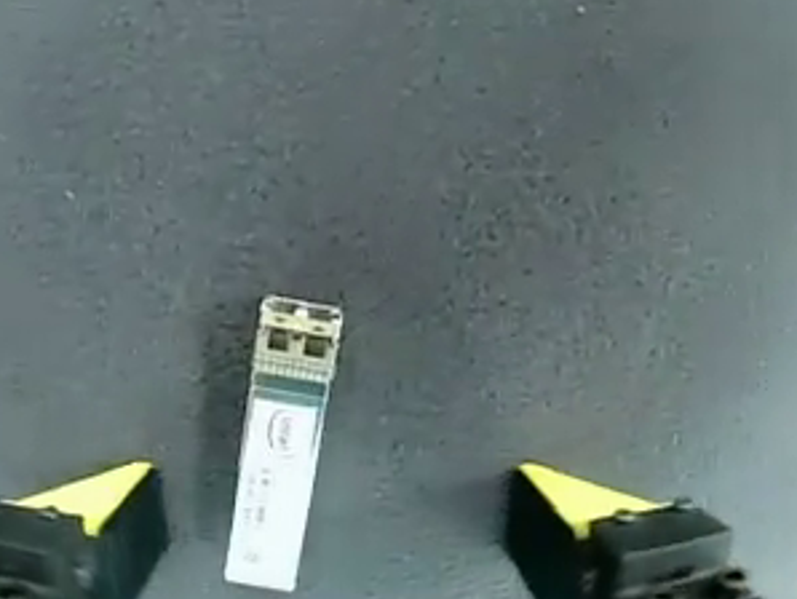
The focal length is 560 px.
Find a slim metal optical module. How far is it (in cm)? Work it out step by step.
Pixel: (279, 477)
Endpoints: (241, 437), (320, 450)
Size in pixels = √((320 − 241)² + (450 − 437)²) = 80 px
Actual size ≈ 1.4 cm
Distance = focal length × actual size ÷ size in pixels = 560 × 1.4 ÷ 80 = 9.8 cm
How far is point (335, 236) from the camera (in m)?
0.096
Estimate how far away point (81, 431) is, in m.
0.095
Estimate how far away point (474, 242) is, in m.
0.097
